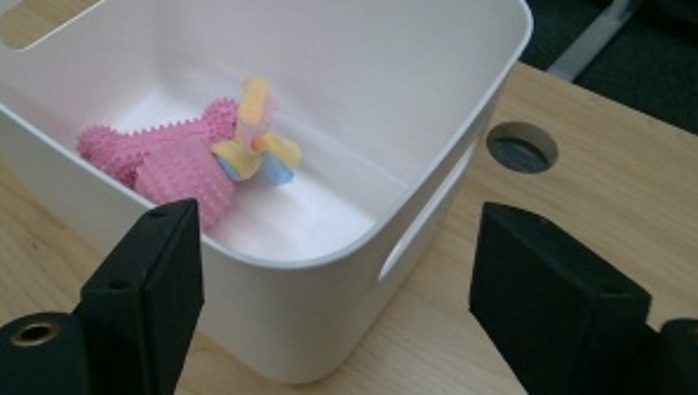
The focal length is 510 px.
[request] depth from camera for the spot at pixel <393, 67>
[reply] 30.2 centimetres.
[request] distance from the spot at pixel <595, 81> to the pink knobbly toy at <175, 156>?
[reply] I get 141.9 centimetres.
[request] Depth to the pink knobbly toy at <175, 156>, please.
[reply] Estimated at 28.9 centimetres.
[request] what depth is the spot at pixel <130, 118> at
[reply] It's roughly 36.9 centimetres from the lens.
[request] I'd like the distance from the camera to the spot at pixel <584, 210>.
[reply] Around 35.3 centimetres.
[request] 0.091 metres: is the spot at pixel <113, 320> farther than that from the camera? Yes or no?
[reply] no
